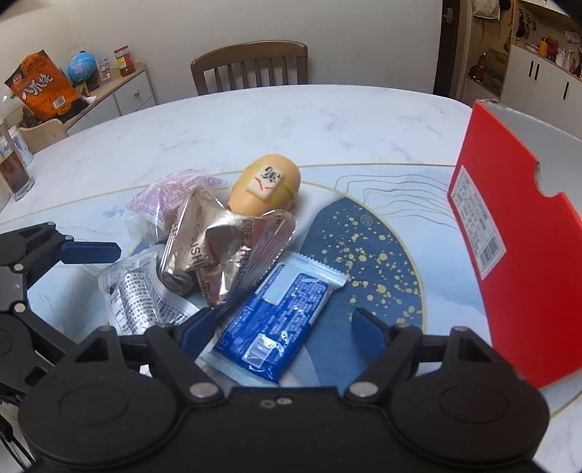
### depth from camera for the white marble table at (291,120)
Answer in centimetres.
The distance from the camera to the white marble table at (291,120) is 36.1 cm.

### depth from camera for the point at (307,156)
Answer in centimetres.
The distance from the camera to the point at (307,156) is 29.6 cm.

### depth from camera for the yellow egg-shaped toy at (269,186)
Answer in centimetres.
The distance from the camera to the yellow egg-shaped toy at (269,186) is 19.5 cm.

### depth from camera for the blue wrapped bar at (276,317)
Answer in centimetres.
The distance from the camera to the blue wrapped bar at (276,317) is 16.2 cm.

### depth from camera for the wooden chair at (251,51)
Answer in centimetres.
The distance from the camera to the wooden chair at (251,51) is 83.0 cm.

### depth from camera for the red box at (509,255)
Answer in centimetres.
The distance from the camera to the red box at (509,255) is 13.6 cm.

